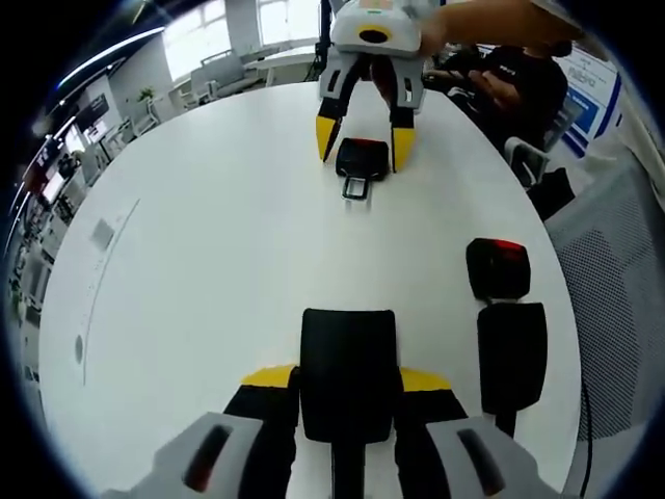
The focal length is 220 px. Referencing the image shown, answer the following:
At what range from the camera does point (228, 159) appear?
232 mm

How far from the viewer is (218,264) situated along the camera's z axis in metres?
0.156

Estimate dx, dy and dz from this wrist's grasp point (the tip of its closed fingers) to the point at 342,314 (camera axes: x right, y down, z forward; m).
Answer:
(-0.004, -0.032, -0.004)

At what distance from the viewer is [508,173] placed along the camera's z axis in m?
0.233

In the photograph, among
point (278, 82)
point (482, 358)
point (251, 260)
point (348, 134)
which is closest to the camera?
point (482, 358)

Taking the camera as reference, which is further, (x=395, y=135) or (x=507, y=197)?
(x=507, y=197)

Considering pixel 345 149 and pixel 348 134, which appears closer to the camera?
pixel 345 149

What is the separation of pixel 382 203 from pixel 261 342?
0.149 metres

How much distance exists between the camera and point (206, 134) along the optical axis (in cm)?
28.9

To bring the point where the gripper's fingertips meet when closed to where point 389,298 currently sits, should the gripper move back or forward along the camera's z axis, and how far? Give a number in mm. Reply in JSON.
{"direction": "forward", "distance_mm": 29}

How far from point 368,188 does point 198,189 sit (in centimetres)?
19.2

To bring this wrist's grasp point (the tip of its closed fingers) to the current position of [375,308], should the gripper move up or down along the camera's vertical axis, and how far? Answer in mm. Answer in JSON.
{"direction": "up", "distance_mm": 29}

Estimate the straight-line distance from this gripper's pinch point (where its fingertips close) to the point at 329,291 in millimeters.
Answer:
52

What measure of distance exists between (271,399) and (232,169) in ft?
0.799

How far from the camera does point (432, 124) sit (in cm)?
28.8

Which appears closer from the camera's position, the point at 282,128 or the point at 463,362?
the point at 463,362

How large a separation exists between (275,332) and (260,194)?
0.433 feet

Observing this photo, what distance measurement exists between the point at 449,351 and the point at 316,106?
403mm

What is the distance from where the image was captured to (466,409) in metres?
0.104

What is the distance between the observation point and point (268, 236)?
0.556 ft

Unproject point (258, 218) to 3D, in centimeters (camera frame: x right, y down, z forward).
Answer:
(-7.4, -3.9, 17.9)

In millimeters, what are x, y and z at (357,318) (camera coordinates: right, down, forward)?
(8, 28, 110)

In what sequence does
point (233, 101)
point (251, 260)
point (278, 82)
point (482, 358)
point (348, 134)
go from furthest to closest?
1. point (278, 82)
2. point (233, 101)
3. point (348, 134)
4. point (251, 260)
5. point (482, 358)

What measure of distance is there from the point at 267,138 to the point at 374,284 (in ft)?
0.808

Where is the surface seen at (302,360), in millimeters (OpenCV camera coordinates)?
(-20, 48, 100)

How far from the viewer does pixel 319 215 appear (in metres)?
0.180

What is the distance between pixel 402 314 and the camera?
13.9 centimetres
